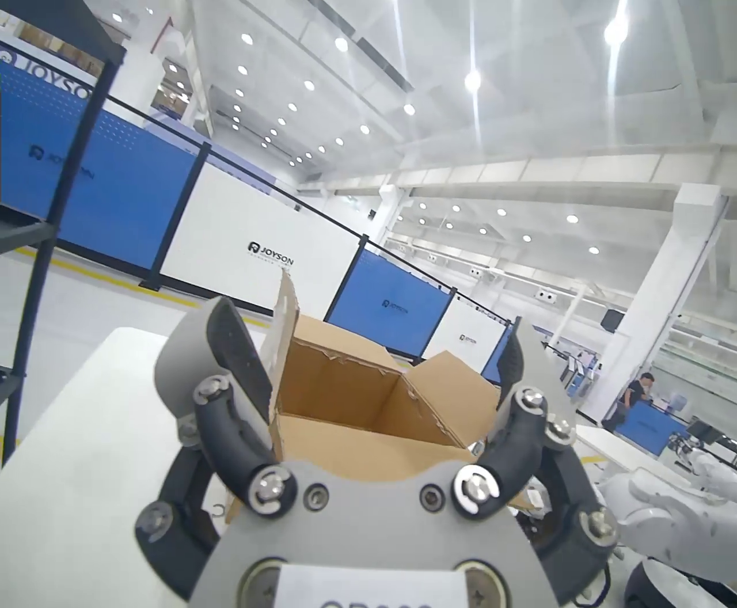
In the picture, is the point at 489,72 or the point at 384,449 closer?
the point at 384,449

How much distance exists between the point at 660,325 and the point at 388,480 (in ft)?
24.31

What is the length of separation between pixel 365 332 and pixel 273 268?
125.4 centimetres

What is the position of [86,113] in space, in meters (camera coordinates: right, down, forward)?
(-0.520, -0.342, 0.440)

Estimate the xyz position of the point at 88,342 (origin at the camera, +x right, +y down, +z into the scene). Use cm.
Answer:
(-136.4, 18.2, 122.1)

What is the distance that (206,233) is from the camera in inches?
84.87

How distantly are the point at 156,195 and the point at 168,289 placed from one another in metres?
0.73

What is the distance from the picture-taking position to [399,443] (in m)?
0.35

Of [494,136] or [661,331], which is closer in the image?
[661,331]

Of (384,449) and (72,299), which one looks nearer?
(384,449)

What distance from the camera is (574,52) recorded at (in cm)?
463.8

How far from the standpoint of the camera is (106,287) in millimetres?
1771

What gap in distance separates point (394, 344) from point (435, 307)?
69.6 centimetres

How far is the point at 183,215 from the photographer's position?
2050 millimetres

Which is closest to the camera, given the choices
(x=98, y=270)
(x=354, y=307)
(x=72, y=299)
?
(x=72, y=299)

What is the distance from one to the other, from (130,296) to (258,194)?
1194 mm

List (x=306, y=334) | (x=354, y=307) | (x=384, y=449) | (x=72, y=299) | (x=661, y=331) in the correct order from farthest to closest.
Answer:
(x=661, y=331)
(x=354, y=307)
(x=72, y=299)
(x=306, y=334)
(x=384, y=449)

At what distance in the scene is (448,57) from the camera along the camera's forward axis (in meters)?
5.54

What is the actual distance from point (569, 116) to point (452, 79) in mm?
2673

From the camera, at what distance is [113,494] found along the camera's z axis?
278mm

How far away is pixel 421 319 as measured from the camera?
3487 millimetres

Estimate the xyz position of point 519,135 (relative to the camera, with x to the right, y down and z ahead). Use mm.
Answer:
(3439, -4069, 6435)

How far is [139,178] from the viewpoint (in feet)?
6.06
